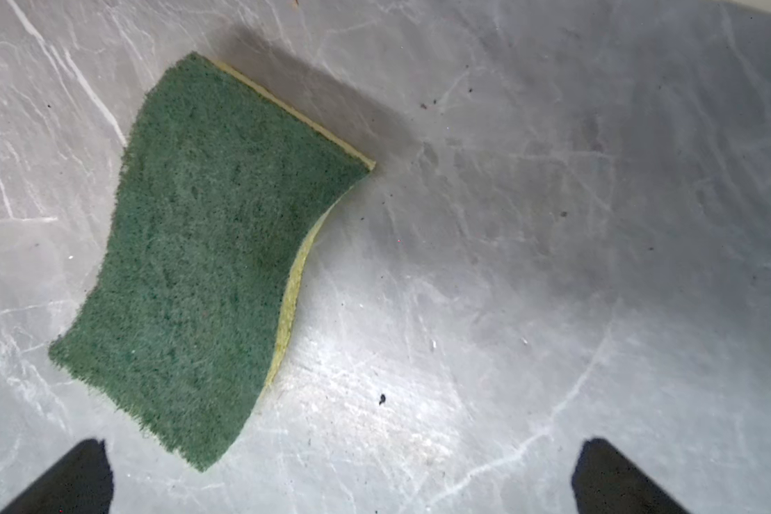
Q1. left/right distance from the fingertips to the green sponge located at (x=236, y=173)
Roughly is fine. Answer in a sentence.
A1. It's 3 cm to the left.

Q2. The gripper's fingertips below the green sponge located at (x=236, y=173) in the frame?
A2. Yes.

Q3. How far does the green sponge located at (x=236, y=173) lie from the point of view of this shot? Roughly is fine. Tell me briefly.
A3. Maybe 15 cm.

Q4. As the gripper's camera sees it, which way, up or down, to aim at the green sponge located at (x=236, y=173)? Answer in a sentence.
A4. I'd say up.

